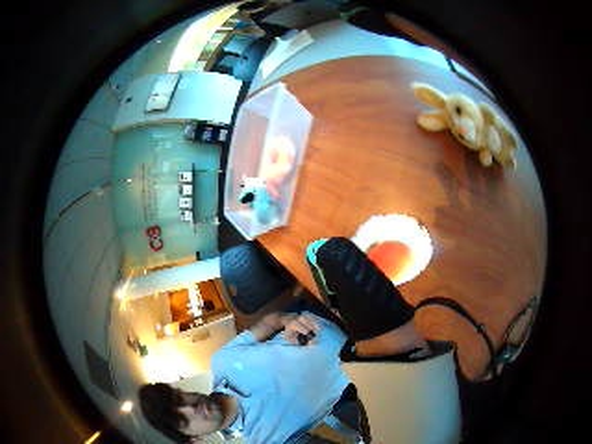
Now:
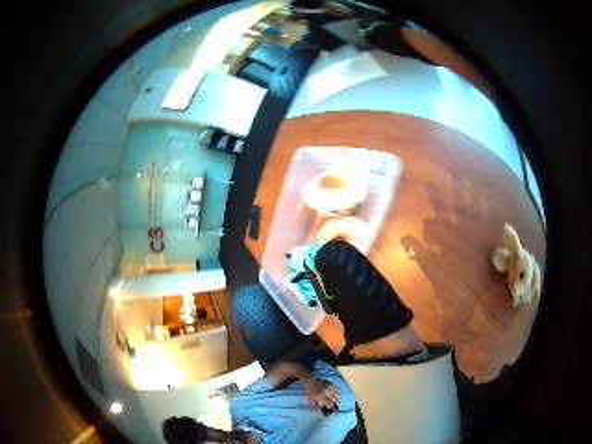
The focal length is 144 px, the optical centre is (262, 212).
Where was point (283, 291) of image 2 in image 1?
[242, 225]
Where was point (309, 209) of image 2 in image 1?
[253, 147]
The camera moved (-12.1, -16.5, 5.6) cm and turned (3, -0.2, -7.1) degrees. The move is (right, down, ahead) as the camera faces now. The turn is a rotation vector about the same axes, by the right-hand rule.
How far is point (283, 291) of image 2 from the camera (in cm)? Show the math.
Same point in image 1: (242, 225)
Lens distortion: too large to triangulate
Depth by eye: about 36.1 cm
